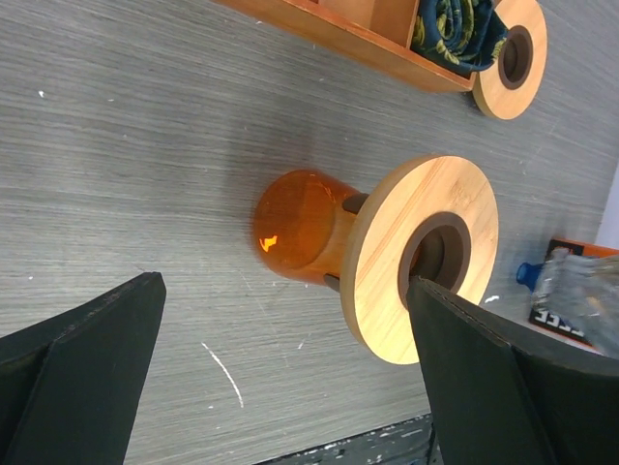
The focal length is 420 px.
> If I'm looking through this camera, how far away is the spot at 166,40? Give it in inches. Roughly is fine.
10
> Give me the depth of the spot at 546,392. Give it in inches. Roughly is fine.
3
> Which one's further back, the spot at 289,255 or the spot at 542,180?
spot at 542,180
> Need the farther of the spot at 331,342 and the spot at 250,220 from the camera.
spot at 331,342
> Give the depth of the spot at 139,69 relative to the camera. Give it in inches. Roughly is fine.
10
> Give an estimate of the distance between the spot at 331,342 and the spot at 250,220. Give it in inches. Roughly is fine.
6
